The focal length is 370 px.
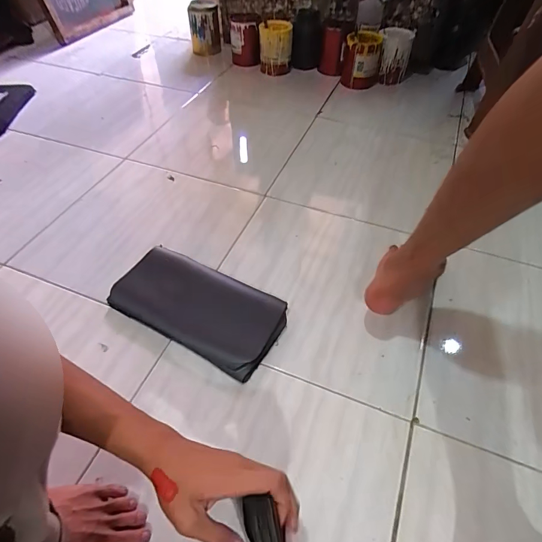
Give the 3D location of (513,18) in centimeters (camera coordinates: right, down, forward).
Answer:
(69.6, -72.6, 108.0)

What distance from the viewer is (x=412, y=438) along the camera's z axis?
0.537 m

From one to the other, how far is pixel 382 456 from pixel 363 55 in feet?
3.717

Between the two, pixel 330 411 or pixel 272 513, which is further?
pixel 330 411

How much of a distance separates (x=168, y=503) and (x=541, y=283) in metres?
0.742

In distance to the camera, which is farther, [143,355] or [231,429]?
[143,355]

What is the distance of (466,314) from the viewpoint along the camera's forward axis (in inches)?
26.32

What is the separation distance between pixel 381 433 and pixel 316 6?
1.279 m

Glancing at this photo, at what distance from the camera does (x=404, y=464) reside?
51.6 cm

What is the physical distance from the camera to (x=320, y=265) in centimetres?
73.8

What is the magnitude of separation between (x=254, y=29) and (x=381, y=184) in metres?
0.829

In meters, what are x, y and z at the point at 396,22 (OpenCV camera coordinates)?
(0.397, -0.789, 1.189)

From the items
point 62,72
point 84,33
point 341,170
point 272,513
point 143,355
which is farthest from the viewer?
point 84,33

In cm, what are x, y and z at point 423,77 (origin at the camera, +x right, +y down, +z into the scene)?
(51.2, -65.2, 126.3)

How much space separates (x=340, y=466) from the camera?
1.697 ft

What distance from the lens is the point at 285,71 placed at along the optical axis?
132.7 cm

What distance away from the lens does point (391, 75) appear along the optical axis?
1.232 m

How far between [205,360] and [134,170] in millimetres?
587

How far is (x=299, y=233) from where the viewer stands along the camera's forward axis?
2.615 ft

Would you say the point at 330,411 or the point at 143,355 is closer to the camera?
the point at 330,411

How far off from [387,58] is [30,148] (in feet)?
3.712

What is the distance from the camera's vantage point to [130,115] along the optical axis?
1168 mm

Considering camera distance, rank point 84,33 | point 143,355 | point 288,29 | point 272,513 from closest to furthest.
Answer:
point 272,513
point 143,355
point 288,29
point 84,33
